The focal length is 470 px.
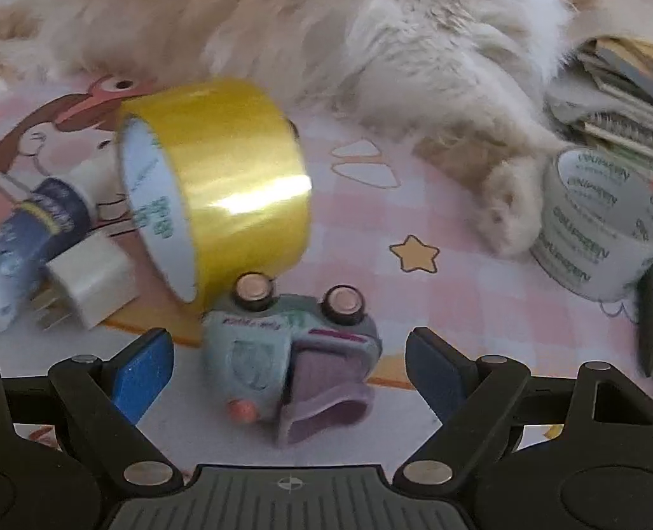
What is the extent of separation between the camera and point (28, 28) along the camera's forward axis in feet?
0.957

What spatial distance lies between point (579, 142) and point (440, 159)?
0.102 metres

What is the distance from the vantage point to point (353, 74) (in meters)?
0.276

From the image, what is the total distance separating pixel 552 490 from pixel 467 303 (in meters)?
0.164

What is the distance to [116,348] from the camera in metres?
0.174

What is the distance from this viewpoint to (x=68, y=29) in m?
0.285

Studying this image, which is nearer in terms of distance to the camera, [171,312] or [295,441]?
[295,441]

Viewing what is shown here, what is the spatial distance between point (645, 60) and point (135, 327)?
342 mm

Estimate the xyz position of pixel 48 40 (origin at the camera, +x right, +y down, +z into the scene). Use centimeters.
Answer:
(-21.4, -17.1, 29.2)

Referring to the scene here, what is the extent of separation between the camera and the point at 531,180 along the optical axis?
233 mm

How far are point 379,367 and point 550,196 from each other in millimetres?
127

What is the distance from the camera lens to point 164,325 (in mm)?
185

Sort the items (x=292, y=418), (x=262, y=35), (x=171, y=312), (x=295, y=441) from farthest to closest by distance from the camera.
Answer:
(x=262, y=35) → (x=171, y=312) → (x=295, y=441) → (x=292, y=418)

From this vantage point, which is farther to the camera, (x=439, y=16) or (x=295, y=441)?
(x=439, y=16)

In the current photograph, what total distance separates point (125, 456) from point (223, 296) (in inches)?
3.73

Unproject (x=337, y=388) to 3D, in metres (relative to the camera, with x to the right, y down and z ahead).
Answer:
(0.004, 0.038, 0.142)

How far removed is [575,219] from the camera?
21.3 cm

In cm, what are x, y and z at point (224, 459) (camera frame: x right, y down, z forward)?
(-3.4, 6.8, 15.3)

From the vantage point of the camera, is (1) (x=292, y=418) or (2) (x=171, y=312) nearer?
(1) (x=292, y=418)

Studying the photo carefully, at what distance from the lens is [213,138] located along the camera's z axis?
0.452 ft

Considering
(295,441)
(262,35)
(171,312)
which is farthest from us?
(262,35)

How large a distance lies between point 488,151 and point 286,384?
19.2 cm

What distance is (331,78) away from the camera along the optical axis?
0.281 metres
